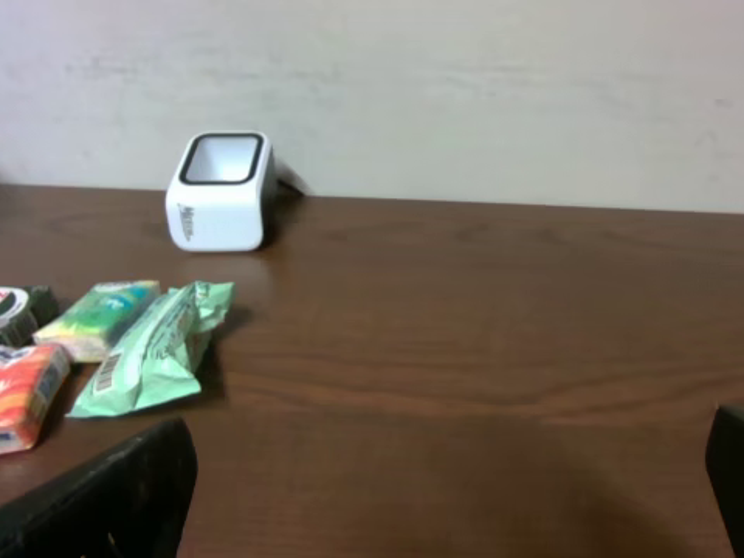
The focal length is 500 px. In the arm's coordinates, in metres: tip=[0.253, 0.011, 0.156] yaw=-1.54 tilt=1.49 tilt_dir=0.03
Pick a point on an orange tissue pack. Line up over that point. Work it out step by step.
Orange tissue pack: at (6, 378)
Where the gripper would land: below the image
Gap right in the image ≈ -0.258 m
Gap up in the image ≈ 0.159 m
Image right, in the arm's axes = (cos(yaw), sin(yaw)) = (cos(-1.54), sin(-1.54)) = (0.031, -1.000)
Image up, in the arm's axes = (-sin(yaw), cos(yaw)) = (1.000, 0.031)
Move = gap right * image right + gap up * image up = -0.258 * (0.031, -1.000) + 0.159 * (1.000, 0.031) = (0.151, 0.263) m
New position = tip + move = (0.253, 0.011) + (0.151, 0.263) = (0.404, 0.274) m
Length of the move = sqrt(0.151^2 + 0.263^2) = 0.303 m
Lined up to begin with (within 0.02 m)? 0.303 >= 0.02, so no
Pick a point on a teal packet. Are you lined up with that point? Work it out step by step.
Teal packet: at (144, 374)
Where the gripper would land: below the image
Gap right in the image ≈ -0.177 m
Gap up in the image ≈ 0.164 m
Image right, in the arm's axes = (cos(yaw), sin(yaw)) = (cos(-1.54), sin(-1.54)) = (0.031, -1.000)
Image up, in the arm's axes = (-sin(yaw), cos(yaw)) = (1.000, 0.031)
Move = gap right * image right + gap up * image up = -0.177 * (0.031, -1.000) + 0.164 * (1.000, 0.031) = (0.159, 0.182) m
New position = tip + move = (0.253, 0.011) + (0.159, 0.182) = (0.412, 0.193) m
Length of the move = sqrt(0.159^2 + 0.182^2) = 0.242 m
Lined up (within 0.02 m)? 0.242 >= 0.02, so no
